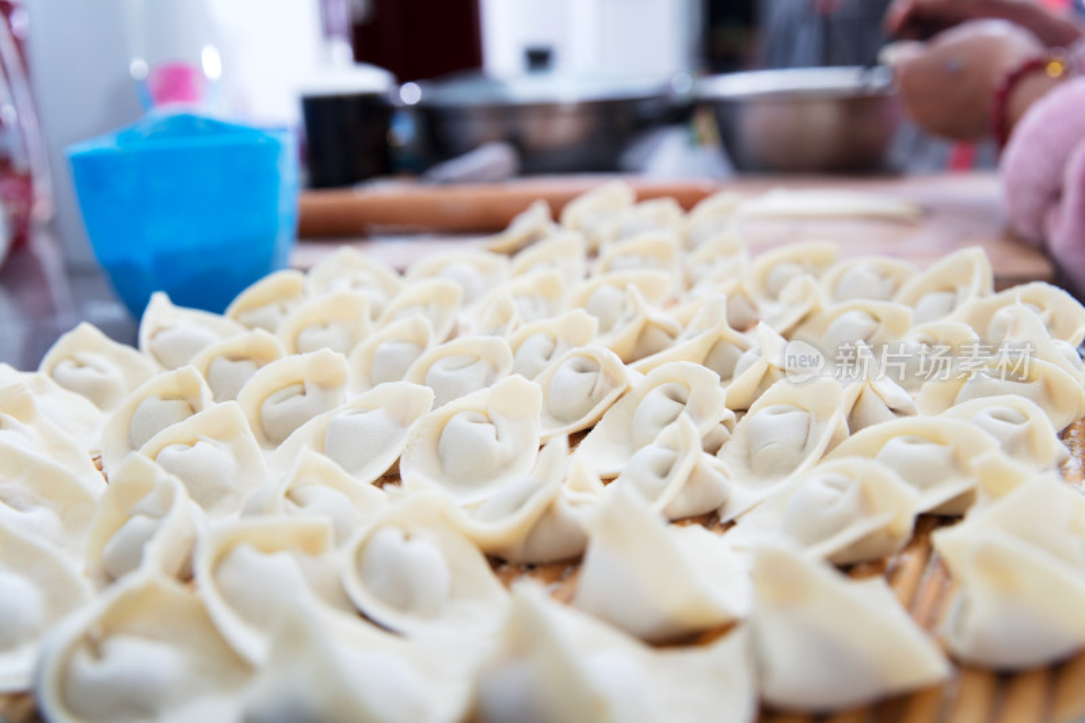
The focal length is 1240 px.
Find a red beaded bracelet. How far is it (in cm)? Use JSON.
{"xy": [1012, 82], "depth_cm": 77.9}
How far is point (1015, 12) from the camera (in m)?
0.865
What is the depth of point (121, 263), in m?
0.634
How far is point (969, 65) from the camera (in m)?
0.833
